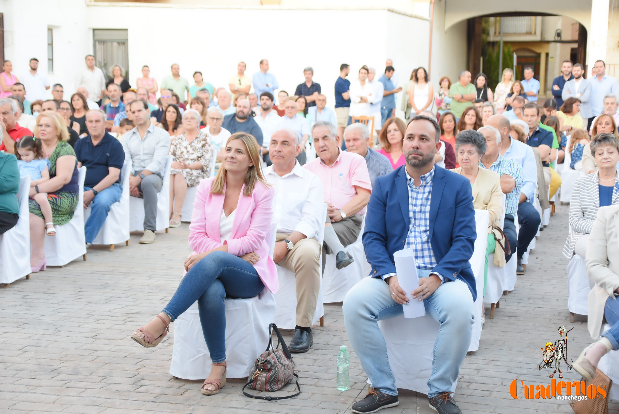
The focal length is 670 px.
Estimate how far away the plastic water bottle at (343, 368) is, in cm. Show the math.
Opposite edges: (343, 345), (343, 390)
True size ≈ 25.6 cm
Size in pixels = 390 − 345 = 45 px
Depth = focal length × true size ÷ size in pixels = 670 × 25.6 ÷ 45 = 381.2 cm
